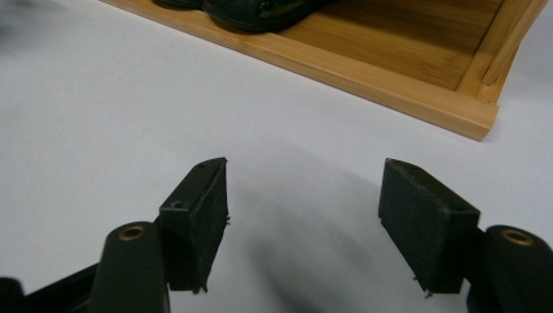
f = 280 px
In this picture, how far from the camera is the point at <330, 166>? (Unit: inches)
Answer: 5.6
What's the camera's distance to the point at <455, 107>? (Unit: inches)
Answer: 5.8
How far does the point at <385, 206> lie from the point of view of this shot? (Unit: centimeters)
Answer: 9.7
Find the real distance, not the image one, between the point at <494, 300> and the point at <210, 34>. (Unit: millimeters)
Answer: 221
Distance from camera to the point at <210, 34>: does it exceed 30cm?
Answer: Nope
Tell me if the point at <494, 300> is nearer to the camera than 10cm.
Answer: Yep
